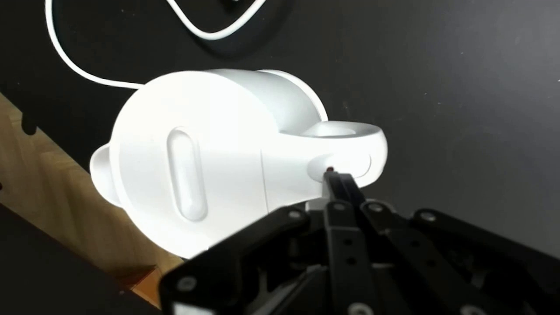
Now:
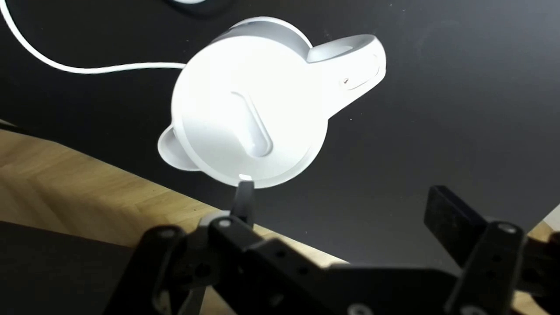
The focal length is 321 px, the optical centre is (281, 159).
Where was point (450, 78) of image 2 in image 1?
[483, 196]
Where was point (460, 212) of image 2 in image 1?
on the gripper
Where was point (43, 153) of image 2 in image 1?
hidden
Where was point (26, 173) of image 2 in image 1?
[59, 164]
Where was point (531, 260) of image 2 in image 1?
on the gripper
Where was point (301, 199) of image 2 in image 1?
hidden
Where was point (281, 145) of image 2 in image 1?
[218, 212]
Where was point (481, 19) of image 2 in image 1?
[533, 138]
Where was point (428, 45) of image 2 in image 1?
[462, 150]
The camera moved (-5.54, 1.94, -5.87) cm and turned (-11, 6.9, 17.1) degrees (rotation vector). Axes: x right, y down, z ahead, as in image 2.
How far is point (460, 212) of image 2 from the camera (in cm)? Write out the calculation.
In image 1: it moves with the camera, so can't triangulate
Estimated depth ≈ 13.1 cm
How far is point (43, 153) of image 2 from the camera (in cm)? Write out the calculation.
In image 1: hidden, so can't triangulate
Estimated depth ≈ 130.1 cm
